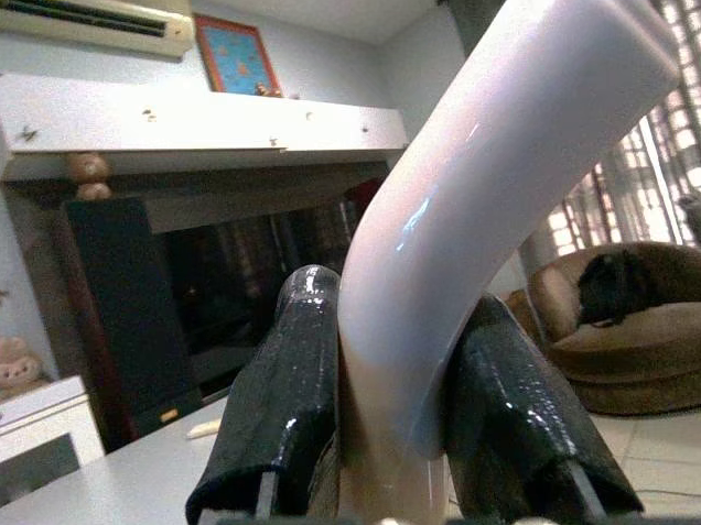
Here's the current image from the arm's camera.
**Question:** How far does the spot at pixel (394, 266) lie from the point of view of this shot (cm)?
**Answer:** 6.4

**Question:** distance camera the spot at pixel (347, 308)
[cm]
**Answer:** 7.0

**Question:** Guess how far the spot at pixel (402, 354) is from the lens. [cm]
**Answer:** 6.5

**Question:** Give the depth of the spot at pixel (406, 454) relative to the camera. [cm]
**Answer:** 7.0

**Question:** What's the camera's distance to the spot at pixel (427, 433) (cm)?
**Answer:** 6.9

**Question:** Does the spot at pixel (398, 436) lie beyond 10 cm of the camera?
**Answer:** nope

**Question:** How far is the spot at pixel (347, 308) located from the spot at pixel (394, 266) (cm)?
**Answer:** 1.1

